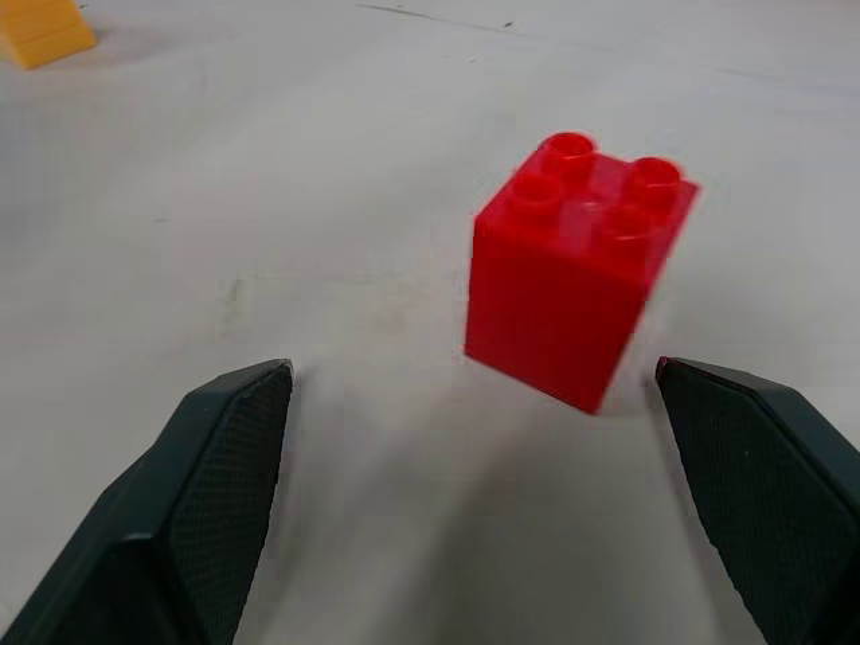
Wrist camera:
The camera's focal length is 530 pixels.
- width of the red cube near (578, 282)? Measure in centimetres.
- About 3.0 centimetres.
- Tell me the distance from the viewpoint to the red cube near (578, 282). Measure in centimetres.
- I'd estimate 8.6 centimetres.
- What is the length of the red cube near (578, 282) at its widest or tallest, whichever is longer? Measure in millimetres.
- Roughly 47 millimetres at its longest.
